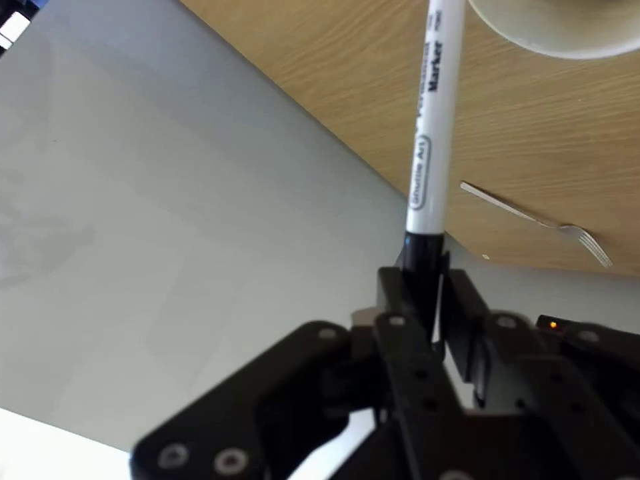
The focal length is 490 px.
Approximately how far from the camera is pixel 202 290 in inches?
30.96

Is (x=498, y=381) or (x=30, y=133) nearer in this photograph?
(x=498, y=381)

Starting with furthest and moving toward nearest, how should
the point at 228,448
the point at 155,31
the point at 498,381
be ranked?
the point at 155,31
the point at 498,381
the point at 228,448

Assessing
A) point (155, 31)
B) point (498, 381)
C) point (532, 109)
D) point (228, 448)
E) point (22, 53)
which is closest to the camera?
point (228, 448)

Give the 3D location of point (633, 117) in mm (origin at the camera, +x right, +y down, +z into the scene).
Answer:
(256, -101, 391)

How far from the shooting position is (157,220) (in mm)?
746

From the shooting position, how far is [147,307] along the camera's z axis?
0.75 meters

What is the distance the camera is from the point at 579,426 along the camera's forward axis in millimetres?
80

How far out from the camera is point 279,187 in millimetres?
837

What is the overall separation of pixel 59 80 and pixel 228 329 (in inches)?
17.14

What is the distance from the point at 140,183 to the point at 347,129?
318 mm

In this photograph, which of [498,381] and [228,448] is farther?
[498,381]

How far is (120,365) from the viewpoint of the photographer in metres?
0.73

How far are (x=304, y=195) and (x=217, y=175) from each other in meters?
0.16

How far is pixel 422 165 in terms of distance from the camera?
0.494 feet

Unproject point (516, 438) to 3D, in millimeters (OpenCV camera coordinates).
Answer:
(36, 36, 88)

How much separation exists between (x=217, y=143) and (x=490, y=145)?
43.5cm

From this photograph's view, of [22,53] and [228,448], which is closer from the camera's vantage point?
[228,448]

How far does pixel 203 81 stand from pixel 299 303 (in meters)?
0.40

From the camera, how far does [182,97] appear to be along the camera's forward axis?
75.0 centimetres

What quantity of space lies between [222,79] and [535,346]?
0.75 metres

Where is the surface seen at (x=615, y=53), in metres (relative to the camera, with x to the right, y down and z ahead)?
(0.136, -0.086, 0.220)

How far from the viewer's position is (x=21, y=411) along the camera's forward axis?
26.64 inches
